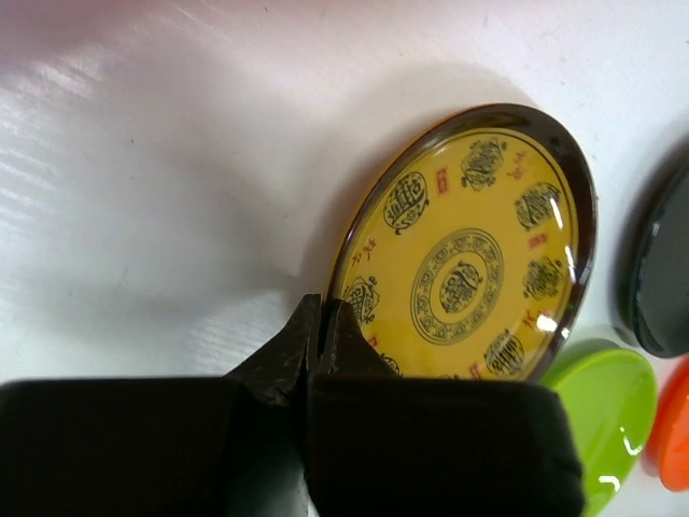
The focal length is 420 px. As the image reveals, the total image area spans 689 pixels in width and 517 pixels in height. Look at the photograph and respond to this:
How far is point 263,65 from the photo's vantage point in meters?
0.131

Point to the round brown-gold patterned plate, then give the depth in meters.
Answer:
(463, 269), 0.185 meters

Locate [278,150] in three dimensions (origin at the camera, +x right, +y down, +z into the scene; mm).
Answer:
(-22, -37, 141)

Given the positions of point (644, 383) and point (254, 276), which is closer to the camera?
point (254, 276)

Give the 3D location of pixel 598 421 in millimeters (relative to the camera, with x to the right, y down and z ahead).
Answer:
(174, 109, 288)

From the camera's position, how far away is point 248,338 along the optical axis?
156 millimetres

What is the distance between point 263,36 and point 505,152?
0.343 ft

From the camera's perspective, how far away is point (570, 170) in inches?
7.44

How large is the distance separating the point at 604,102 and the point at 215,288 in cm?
20.0

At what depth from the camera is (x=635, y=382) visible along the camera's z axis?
27.9 cm

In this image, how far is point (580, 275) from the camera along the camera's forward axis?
8.37 inches

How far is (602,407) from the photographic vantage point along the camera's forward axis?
283 millimetres

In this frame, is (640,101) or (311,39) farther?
(640,101)

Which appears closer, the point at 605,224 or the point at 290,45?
the point at 290,45

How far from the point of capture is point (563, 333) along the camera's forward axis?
21.8 centimetres

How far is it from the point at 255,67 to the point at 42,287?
9.1 centimetres

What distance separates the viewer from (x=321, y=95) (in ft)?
0.465

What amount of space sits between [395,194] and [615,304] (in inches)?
7.36
